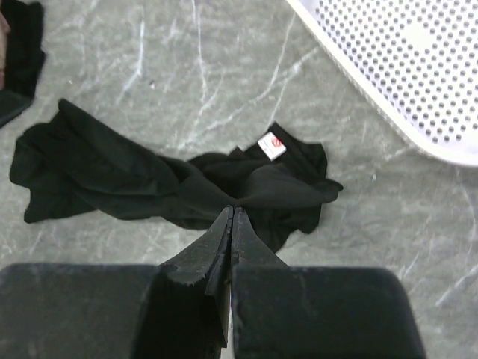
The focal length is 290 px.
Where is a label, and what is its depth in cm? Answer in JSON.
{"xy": [271, 145], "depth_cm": 40.4}
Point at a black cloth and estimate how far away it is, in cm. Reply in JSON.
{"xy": [77, 166], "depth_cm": 45.9}
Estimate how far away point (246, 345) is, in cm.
2.9
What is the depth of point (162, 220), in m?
0.435
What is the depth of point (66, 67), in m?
0.540
